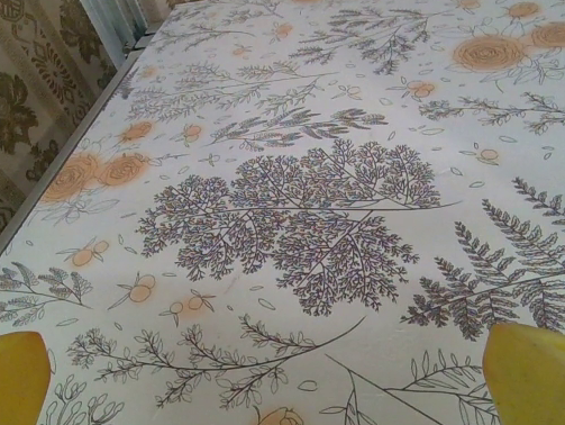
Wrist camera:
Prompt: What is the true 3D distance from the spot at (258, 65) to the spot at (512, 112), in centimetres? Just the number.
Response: 17.5

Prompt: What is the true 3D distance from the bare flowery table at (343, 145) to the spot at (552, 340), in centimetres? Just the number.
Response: 17.3

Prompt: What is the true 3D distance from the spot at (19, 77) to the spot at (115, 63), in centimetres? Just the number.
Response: 13.5

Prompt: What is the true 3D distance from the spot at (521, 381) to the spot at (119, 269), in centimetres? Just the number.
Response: 18.6

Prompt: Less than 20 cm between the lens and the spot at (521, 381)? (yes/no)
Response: Yes

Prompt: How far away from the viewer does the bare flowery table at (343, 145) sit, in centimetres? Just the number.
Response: 24.7

